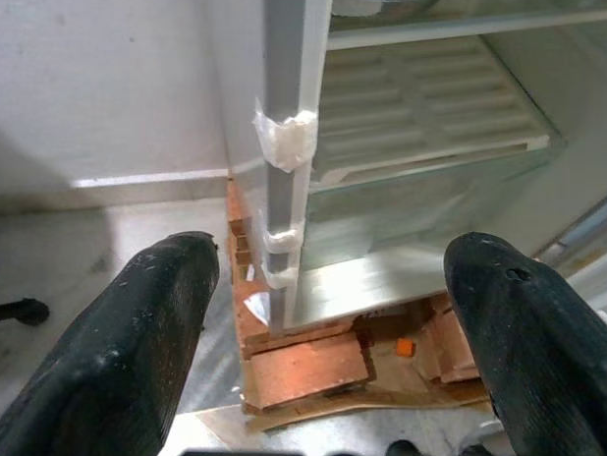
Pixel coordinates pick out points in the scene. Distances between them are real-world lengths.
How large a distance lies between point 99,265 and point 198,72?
1.542ft

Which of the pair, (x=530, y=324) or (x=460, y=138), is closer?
(x=530, y=324)

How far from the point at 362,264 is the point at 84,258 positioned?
61.5 cm

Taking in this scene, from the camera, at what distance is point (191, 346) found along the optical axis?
85 mm

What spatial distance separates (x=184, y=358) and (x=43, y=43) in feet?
2.348

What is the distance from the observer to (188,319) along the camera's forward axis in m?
0.081

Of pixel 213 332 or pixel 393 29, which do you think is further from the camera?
pixel 213 332

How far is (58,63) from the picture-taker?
0.640 metres

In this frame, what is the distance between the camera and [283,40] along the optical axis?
18.6 cm

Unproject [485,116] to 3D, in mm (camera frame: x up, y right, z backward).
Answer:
(134, 220, -481)

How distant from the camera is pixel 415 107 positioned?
47.9 centimetres

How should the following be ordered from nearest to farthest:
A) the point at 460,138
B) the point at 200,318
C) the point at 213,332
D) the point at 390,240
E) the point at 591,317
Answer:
the point at 591,317
the point at 200,318
the point at 460,138
the point at 390,240
the point at 213,332

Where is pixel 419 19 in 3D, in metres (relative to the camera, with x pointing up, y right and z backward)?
(0.157, 0.088, -0.300)

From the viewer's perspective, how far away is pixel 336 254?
2.043 ft

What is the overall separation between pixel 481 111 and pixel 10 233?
970 millimetres

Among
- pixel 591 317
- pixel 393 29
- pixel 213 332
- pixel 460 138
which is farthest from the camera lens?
pixel 213 332

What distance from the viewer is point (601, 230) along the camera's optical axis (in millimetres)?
488

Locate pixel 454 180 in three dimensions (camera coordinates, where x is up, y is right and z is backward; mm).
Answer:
(61, 194, -514)

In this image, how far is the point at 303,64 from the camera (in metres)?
0.201

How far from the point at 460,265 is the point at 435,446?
0.783 meters

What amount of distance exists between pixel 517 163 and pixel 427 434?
0.529 metres

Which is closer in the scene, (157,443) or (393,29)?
(157,443)

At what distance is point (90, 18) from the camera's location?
0.592 metres
